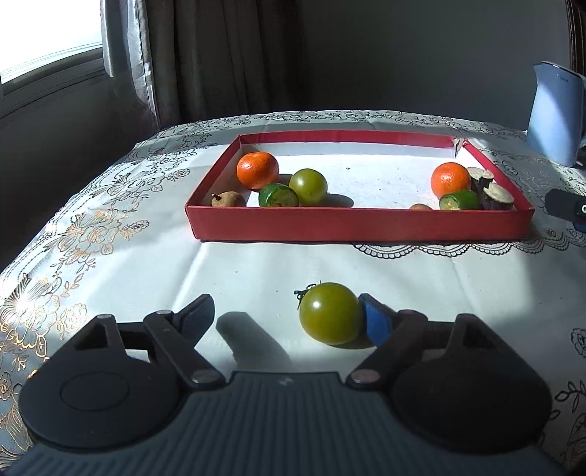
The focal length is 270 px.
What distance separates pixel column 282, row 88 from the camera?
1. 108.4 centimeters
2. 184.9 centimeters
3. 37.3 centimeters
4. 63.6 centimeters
1

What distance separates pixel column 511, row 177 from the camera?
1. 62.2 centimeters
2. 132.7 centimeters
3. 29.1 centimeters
3

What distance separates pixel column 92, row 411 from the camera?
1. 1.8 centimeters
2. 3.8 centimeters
2

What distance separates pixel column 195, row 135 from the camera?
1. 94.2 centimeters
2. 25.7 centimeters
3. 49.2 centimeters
3

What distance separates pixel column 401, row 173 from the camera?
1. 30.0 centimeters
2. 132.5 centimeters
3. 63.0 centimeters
1

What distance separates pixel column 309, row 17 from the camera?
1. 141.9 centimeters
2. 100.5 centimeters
2

